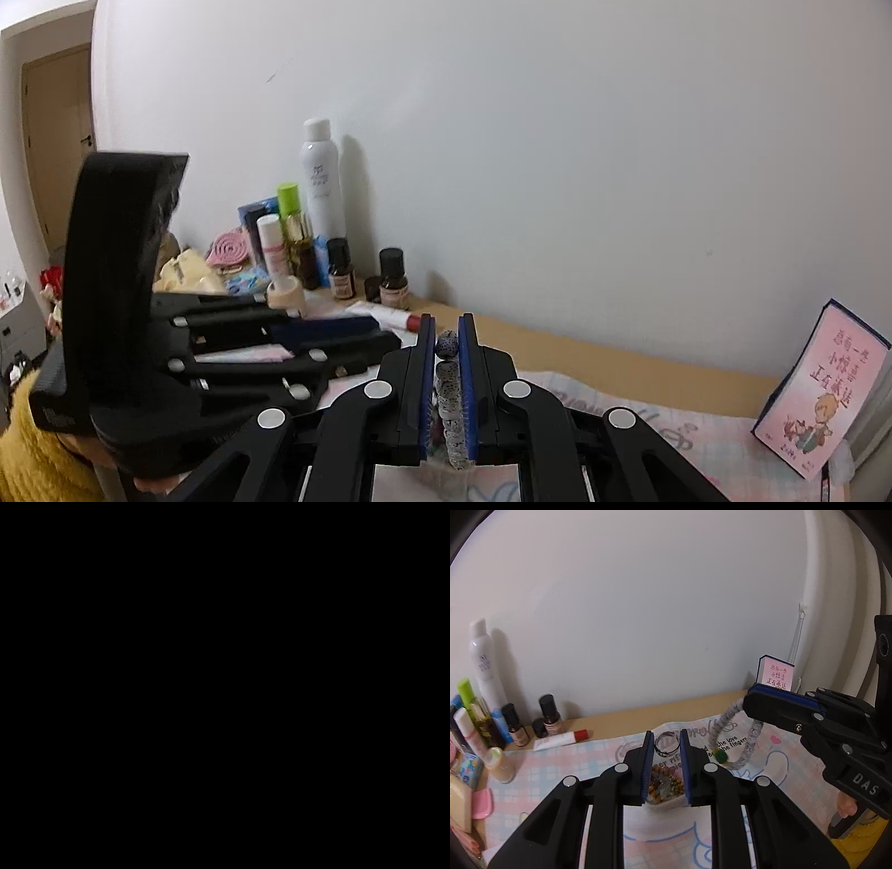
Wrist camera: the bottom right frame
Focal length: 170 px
Q1. How far is the wooden table at (671, 710) from me, looking through this camera? Roughly is fine. Don't use digits.
A1. Three hundred ninety-eight millimetres.

Q2. The red-capped tube at (560, 741) is how far from the camera? Roughly is fine. Don't use digits.
A2. Two hundred fifty-two millimetres.

Q3. Depth reading at the pastel cartoon mat at (560, 767)? Roughly is fine. Don't use digits.
A3. Two hundred seventeen millimetres.

Q4. Is the gap between the camera and the pink card box at (777, 674) smaller than 200 millimetres?
A4. Nope.

Q5. Can you measure the pastel cartoon mat at (560, 767) to the surface at (680, 812)? Roughly is fine. Don't use digits.
A5. One hundred ninety-eight millimetres.

Q6. Quick one: depth of the surface at (754, 657)? Roughly is fine. Don't use digits.
A6. Five hundred eight millimetres.

Q7. What's the range from the camera to the surface at (594, 733)? Roughly is fine. Don't use digits.
A7. Three hundred one millimetres.

